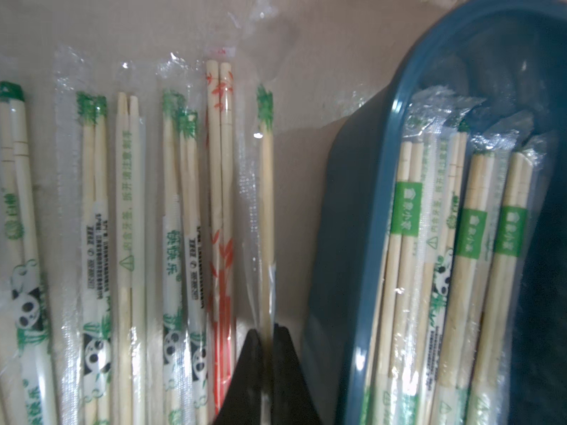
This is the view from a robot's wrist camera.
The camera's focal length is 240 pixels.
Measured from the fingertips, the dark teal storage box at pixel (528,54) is 14.2 centimetres away.
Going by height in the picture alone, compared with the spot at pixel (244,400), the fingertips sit higher.
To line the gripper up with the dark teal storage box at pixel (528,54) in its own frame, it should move 9.7 centimetres to the right and 9.6 centimetres up.
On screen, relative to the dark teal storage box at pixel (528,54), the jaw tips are lower.
